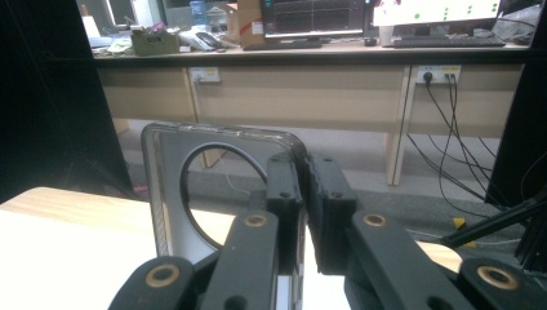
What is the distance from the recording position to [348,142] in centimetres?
218.9

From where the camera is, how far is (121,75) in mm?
1792

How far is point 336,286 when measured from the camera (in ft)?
1.013

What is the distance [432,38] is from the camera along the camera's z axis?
4.808 ft

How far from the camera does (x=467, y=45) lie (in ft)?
4.052

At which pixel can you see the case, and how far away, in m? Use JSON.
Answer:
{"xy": [160, 194], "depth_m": 0.168}

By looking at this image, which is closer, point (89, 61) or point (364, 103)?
point (89, 61)

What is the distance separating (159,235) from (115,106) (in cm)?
207.6

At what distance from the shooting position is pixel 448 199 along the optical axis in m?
1.492

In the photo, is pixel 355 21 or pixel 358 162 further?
pixel 358 162

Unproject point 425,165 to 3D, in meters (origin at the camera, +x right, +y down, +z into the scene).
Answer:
(0.981, 0.068, 1.810)

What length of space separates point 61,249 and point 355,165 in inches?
67.51

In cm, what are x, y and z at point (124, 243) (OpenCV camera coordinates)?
(-21.2, 12.5, 39.6)

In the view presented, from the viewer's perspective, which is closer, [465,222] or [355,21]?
[465,222]

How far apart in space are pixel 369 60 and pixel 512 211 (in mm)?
756

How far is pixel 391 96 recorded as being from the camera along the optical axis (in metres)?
1.405

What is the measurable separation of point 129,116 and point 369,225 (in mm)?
2160

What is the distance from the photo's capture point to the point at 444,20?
1484mm
